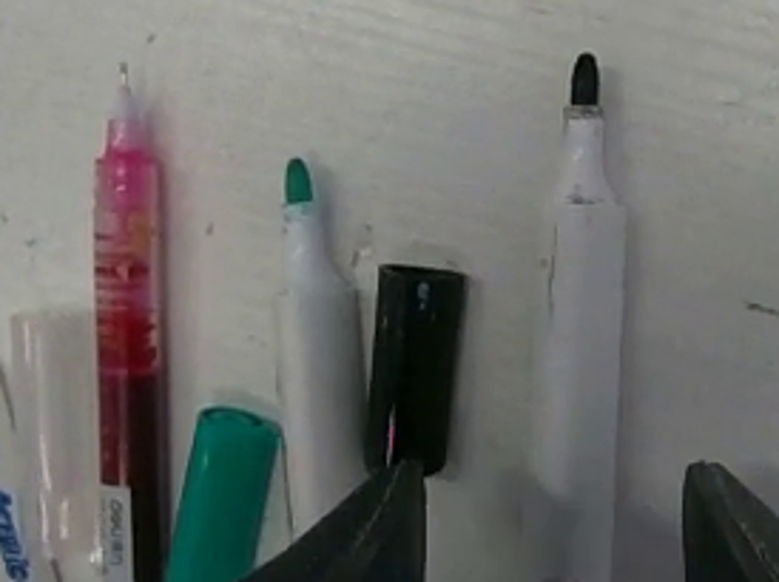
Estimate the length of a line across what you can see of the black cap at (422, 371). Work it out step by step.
Actual span: about 1.3 cm
Endpoints: (369, 366), (457, 375)
Span in pixels = sqrt((457 - 369)^2 + (375 - 366)^2) = 88 px
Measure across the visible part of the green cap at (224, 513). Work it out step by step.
Actual span: about 1.3 cm
Endpoints: (181, 504), (261, 521)
Span in pixels = sqrt((261 - 181)^2 + (521 - 504)^2) = 82 px
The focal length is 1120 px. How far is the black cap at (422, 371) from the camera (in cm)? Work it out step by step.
Distance from the camera = focal length * actual span / span in pixels = 1120 * 1.3 / 88 = 16.5 cm
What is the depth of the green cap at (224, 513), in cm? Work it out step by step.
Distance from the camera = focal length * actual span / span in pixels = 1120 * 1.3 / 82 = 17.8 cm
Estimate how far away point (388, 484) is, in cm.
12.5
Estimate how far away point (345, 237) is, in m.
0.170
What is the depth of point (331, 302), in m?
0.171
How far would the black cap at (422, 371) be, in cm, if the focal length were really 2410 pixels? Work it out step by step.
Distance from the camera = focal length * actual span / span in pixels = 2410 * 1.3 / 88 = 35.6 cm
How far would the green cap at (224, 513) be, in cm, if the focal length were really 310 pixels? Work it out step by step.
Distance from the camera = focal length * actual span / span in pixels = 310 * 1.3 / 82 = 4.9 cm
